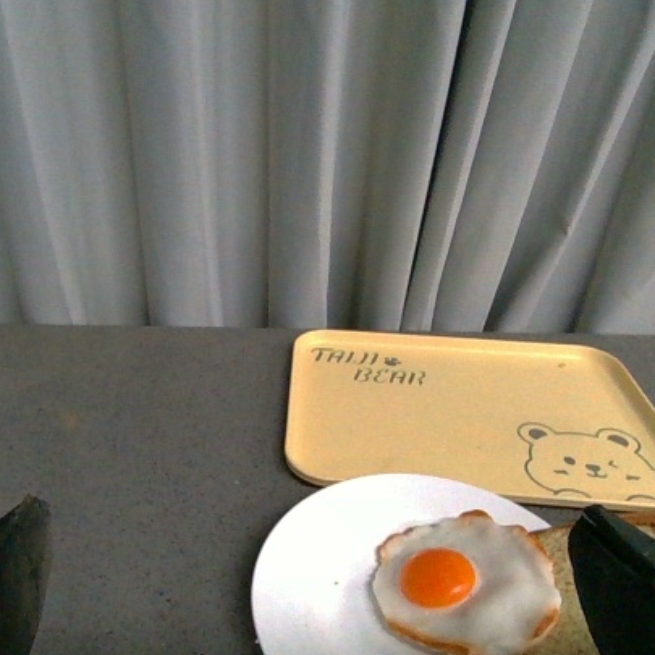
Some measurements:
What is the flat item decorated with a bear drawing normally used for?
Carrying or serving items

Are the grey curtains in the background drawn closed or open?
The curtains are drawn closed.

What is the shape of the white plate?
Round

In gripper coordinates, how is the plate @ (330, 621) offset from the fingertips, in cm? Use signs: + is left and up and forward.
(-3.9, -23.5, 17.7)

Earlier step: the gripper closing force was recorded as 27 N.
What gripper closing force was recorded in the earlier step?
27 N

